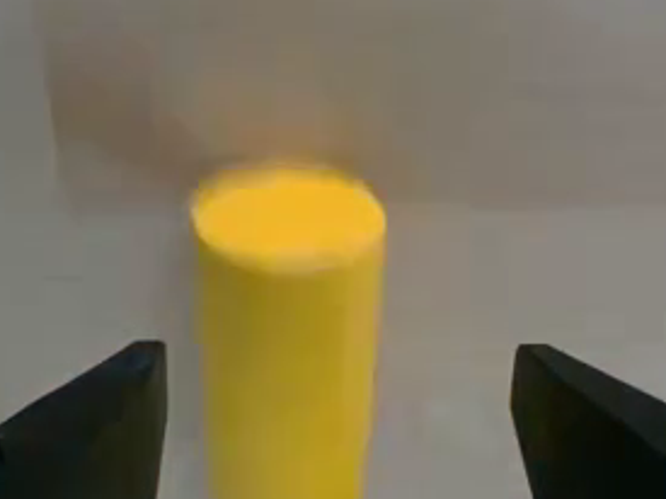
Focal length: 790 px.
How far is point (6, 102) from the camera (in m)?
0.12
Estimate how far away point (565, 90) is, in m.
0.13
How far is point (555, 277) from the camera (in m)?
0.15
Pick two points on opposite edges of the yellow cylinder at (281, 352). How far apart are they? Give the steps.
Actual span ~ 2.9 cm
Edge pixels: (201, 356), (375, 349)
Span in pixels = sqrt((375 - 201)**2 + (356 - 349)**2) = 174 px
